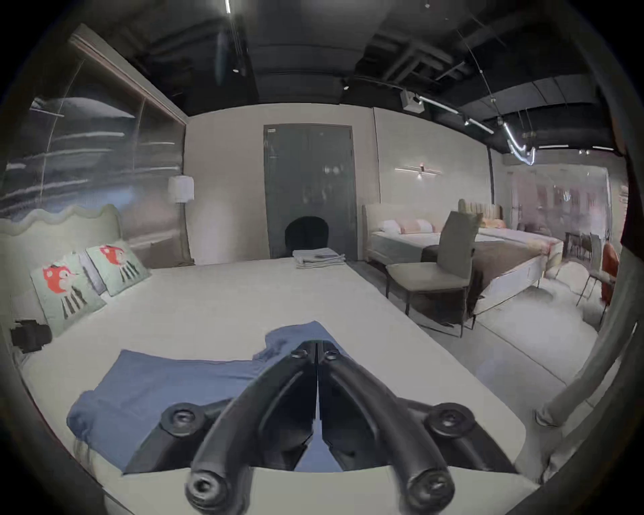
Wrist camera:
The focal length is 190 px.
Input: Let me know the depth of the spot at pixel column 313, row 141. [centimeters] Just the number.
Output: 269.1
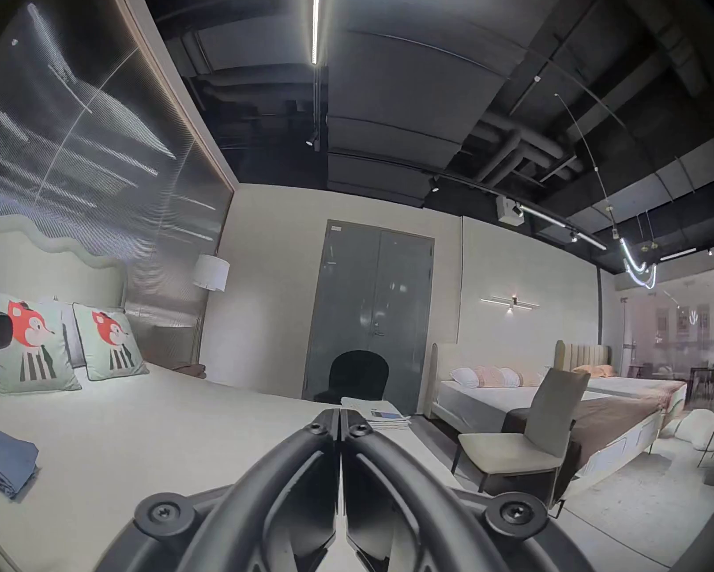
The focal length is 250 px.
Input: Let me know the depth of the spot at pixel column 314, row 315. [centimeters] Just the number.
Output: 297.3
